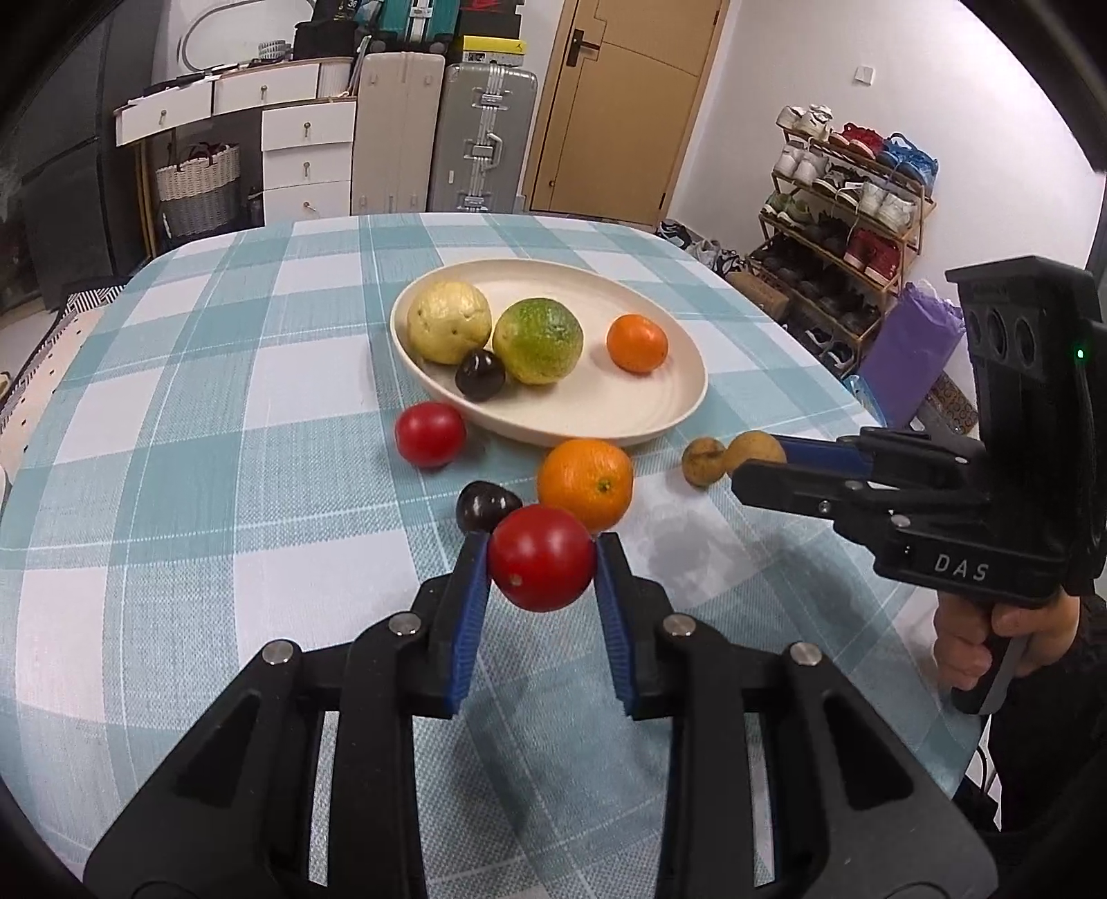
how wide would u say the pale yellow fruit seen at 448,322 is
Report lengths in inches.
It's about 1.8 inches across.
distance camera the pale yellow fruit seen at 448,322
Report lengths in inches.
About 8.1 inches from the camera.
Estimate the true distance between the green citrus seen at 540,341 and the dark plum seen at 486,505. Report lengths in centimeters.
Roughly 9.2 centimeters.
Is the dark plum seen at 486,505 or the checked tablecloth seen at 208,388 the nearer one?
The dark plum, by the look of it.
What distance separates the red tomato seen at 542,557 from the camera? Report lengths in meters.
0.105 meters, roughly.
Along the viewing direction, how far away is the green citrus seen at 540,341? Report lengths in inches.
Estimated at 8.2 inches.
